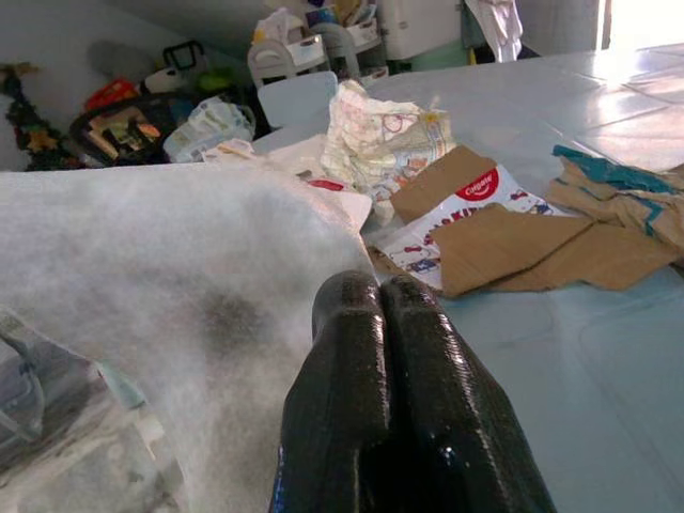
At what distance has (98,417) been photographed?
1.262 metres

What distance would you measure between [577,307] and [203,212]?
184mm

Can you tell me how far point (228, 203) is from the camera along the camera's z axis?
113mm

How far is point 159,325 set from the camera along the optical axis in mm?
111

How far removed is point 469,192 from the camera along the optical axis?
306 millimetres

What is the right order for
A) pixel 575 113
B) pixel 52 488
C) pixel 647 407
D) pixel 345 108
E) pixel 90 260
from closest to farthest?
pixel 90 260 < pixel 647 407 < pixel 345 108 < pixel 575 113 < pixel 52 488

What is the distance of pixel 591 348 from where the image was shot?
18.6cm

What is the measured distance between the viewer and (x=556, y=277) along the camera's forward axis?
8.93 inches

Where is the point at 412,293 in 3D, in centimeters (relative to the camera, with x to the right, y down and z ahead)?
(1.4, 0.8, 8.6)

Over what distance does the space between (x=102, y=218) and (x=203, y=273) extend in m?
0.029

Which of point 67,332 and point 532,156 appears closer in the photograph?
point 67,332

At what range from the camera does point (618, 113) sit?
0.431 metres

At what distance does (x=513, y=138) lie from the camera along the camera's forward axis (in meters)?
0.436

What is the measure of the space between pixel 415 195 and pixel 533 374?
0.173 meters

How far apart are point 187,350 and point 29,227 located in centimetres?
4.9

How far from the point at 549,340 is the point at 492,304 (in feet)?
0.121

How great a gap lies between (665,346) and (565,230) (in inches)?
3.44

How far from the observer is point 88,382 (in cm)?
140.0

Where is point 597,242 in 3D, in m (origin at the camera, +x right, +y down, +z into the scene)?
(0.138, -0.007, 0.234)

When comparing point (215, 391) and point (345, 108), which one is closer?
point (215, 391)

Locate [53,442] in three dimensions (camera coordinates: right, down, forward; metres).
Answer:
(-0.815, 0.532, 1.218)

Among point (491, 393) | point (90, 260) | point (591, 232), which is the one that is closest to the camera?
point (491, 393)

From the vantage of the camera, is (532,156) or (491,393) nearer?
(491,393)
